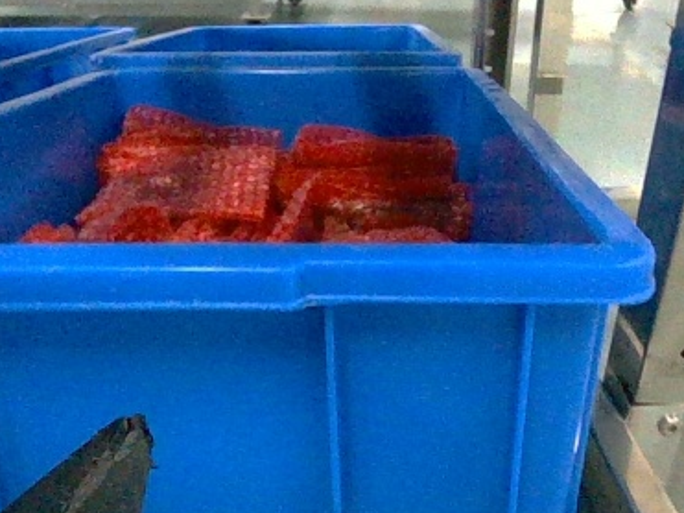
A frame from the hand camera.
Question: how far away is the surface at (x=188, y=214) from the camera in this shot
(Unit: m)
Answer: Somewhere near 0.528m.

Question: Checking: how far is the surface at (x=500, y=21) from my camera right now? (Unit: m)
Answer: Looks like 0.924m.

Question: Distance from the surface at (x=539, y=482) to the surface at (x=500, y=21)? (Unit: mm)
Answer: They're about 761mm apart.

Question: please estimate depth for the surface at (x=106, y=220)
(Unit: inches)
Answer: About 19.8in.

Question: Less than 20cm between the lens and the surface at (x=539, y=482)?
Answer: no

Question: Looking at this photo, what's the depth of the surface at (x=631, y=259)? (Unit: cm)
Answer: Maybe 23.8cm.

